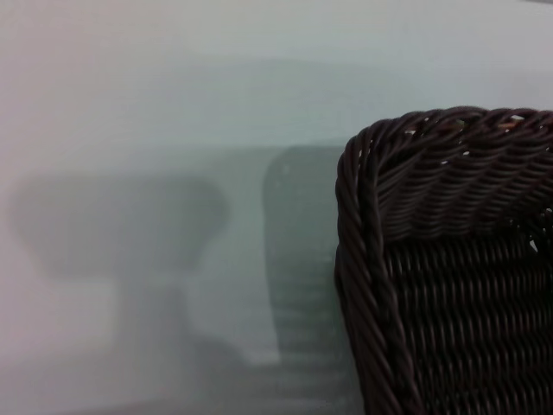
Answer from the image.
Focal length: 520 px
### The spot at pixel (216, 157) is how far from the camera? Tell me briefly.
The spot at pixel (216, 157) sits 31.0 centimeters from the camera.

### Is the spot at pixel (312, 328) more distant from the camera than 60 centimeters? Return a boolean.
false

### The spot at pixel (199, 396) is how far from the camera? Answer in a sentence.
The spot at pixel (199, 396) lies at roughly 26.1 centimeters from the camera.

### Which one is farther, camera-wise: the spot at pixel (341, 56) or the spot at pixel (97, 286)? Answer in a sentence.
Given the spot at pixel (341, 56) and the spot at pixel (97, 286), the farther one from the lens is the spot at pixel (341, 56).

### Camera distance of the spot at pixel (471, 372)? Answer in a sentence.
The spot at pixel (471, 372) is at a depth of 30.0 centimeters.

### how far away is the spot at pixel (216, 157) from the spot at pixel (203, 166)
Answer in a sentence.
A straight line from the spot at pixel (203, 166) to the spot at pixel (216, 157) would be 1.0 centimeters long.

